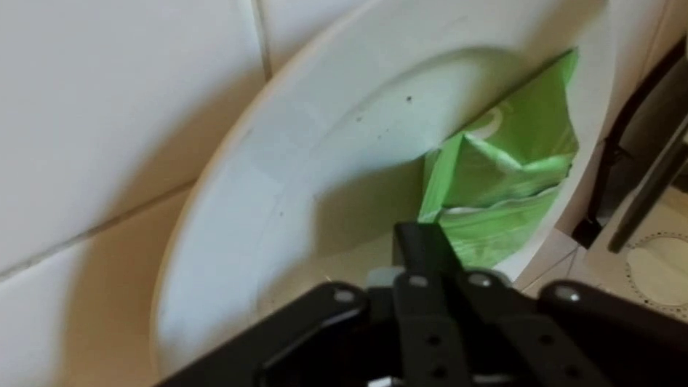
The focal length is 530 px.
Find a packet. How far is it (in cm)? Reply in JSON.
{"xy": [502, 178], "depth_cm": 18.8}
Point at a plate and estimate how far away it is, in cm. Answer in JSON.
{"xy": [263, 166], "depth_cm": 14.2}
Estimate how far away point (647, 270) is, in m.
0.308
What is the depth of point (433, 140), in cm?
19.5
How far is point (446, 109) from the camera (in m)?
0.187
